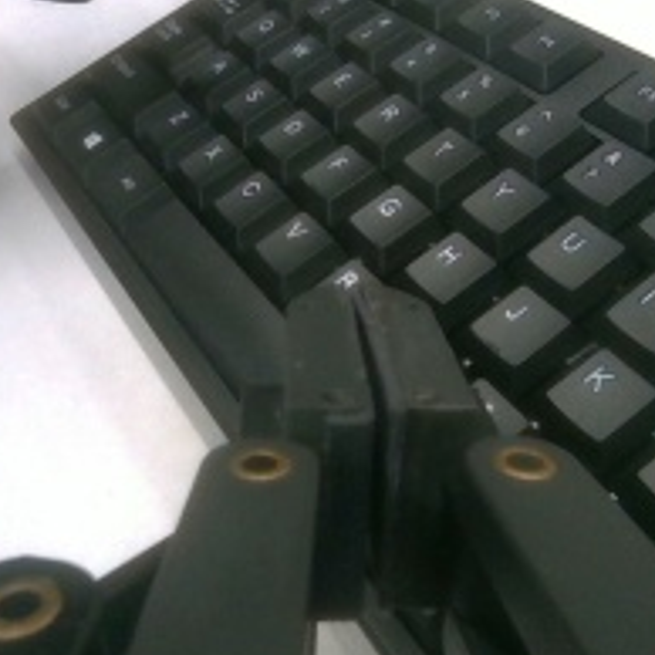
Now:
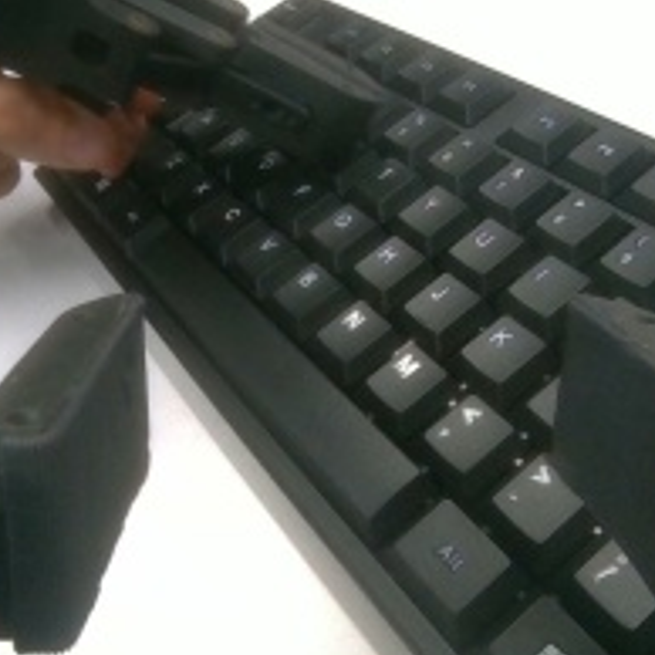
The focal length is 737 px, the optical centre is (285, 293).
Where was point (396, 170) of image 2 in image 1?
[457, 145]
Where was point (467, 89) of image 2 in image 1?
[544, 45]
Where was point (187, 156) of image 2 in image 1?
[194, 111]
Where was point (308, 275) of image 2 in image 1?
[347, 275]
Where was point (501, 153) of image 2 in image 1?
[590, 131]
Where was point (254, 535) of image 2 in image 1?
hidden
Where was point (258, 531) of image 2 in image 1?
hidden
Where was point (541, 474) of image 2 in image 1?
out of view
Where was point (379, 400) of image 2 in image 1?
hidden
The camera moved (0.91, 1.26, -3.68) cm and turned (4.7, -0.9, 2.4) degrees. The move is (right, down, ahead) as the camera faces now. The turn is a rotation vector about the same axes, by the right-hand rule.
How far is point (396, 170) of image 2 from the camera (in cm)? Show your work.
Same point in image 1: (457, 145)
Lens distortion: small
Without the rotation = (457, 145) rotated by (-4.7, 0.9, -2.4) degrees = (462, 199)
Disparity in x = 462 - 396 = 66 px
Pixels from centre = 462 - 285 = 177 px
Depth = (focal length * move right - pixels from centre * move ahead) / disparity = (737 * 0.91 - 177 * (-3.68)) / 66 = (670.67 - (-651.36)) / 66 = 1322.03 / 66 = 20.0 cm
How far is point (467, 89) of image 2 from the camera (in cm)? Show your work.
Same point in image 1: (544, 45)
Lens distortion: small
Without the rotation = (544, 45) rotated by (-4.7, 0.9, -2.4) degrees = (541, 99)
Disparity in x = 541 - 467 = 74 px
Pixels from centre = 541 - 285 = 256 px
Depth = (focal length * move right - pixels from centre * move ahead) / disparity = (737 * 0.91 - 256 * (-3.68)) / 74 = (670.67 - (-942.08)) / 74 = 1612.75 / 74 = 21.8 cm
